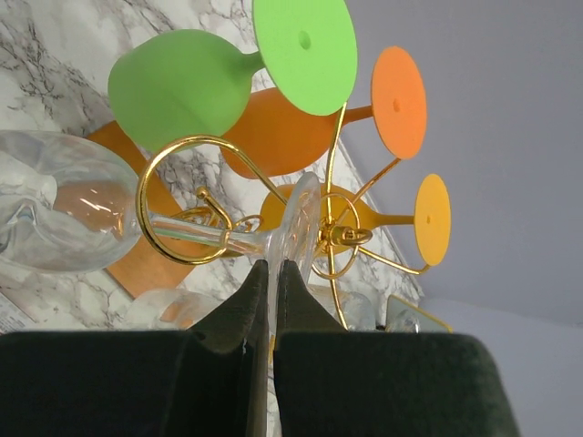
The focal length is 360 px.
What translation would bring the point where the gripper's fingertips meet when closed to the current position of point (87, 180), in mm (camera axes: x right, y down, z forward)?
(-82, -37, 2)

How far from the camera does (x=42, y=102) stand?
1.232ft

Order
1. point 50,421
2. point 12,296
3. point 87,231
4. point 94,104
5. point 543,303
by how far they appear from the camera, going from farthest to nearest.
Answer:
1. point 543,303
2. point 94,104
3. point 12,296
4. point 87,231
5. point 50,421

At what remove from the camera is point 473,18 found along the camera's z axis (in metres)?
0.465

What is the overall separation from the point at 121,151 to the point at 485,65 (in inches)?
19.76

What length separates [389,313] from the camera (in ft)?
2.941

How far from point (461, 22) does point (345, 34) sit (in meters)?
0.382

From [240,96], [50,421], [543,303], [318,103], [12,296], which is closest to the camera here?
[50,421]

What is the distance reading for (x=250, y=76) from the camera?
0.221 m

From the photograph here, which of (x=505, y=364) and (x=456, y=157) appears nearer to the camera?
(x=456, y=157)

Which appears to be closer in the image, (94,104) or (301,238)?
(301,238)

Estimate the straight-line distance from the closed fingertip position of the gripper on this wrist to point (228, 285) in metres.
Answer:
0.440

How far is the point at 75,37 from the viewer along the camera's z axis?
1.296 ft

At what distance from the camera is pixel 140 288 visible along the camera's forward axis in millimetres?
445

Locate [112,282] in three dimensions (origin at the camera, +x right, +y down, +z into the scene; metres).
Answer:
(-0.225, 0.074, 0.438)

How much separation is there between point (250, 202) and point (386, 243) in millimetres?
482

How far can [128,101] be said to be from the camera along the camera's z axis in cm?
24.7

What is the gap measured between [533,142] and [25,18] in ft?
2.249

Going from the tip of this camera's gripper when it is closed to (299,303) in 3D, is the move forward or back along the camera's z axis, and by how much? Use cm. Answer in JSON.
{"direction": "back", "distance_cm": 5.3}

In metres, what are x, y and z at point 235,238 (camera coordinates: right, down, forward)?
(-0.025, 0.007, 0.149)

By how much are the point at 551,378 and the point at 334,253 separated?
91.8cm

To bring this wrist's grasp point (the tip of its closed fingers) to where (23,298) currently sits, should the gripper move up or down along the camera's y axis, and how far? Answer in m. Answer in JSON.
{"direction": "down", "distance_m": 0.061}

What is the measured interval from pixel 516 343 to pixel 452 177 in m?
0.553

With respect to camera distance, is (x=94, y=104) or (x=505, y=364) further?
(x=505, y=364)

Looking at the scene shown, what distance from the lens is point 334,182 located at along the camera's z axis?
0.761 meters

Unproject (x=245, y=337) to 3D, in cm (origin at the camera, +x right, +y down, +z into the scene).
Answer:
(-1.0, 2.3, 7.3)

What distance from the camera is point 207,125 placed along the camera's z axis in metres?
0.238
